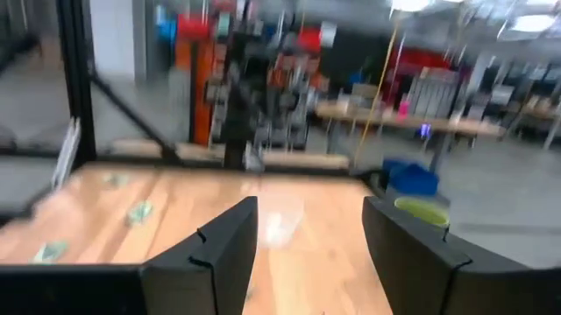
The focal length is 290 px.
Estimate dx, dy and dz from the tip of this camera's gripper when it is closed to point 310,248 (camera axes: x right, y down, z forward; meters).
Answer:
(0.040, 0.139, 0.386)

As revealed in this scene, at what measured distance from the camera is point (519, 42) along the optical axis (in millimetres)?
4531

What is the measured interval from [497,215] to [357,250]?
9.019 ft

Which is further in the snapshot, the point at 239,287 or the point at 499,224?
the point at 499,224

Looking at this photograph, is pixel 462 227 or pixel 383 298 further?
pixel 462 227

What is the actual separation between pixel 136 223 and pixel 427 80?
2.594 metres

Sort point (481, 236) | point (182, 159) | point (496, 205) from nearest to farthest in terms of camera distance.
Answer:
point (182, 159)
point (481, 236)
point (496, 205)

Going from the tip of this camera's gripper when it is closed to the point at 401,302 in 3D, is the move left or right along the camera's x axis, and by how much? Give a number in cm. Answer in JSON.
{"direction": "right", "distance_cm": 2.3}

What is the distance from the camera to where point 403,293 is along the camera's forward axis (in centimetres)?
7.7

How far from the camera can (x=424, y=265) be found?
6.7 centimetres

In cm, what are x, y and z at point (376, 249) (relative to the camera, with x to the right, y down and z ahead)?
(3.1, 3.0, 9.3)

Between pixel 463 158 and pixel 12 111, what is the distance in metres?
5.699

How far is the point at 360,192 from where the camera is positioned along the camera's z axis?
0.739 m

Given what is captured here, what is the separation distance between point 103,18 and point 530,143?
786.8cm

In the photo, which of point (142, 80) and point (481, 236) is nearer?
point (481, 236)

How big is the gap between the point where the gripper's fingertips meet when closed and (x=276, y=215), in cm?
47.7

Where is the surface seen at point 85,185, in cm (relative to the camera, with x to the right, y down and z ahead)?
(-41.5, 5.6, 59.2)

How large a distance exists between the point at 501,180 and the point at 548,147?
2.910m

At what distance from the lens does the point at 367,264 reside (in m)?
0.476

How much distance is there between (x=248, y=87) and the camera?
0.510 metres

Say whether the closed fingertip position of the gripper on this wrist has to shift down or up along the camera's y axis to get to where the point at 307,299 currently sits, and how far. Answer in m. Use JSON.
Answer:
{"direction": "down", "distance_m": 0.176}

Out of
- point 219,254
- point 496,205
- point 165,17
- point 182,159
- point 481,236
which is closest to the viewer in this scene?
point 219,254

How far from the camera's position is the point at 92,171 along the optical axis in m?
0.654

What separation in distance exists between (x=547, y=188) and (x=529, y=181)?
190 mm

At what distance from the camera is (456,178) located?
3337 millimetres

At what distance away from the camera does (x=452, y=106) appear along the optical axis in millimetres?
2539

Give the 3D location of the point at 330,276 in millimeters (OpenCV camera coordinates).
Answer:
(74, 183, 438)
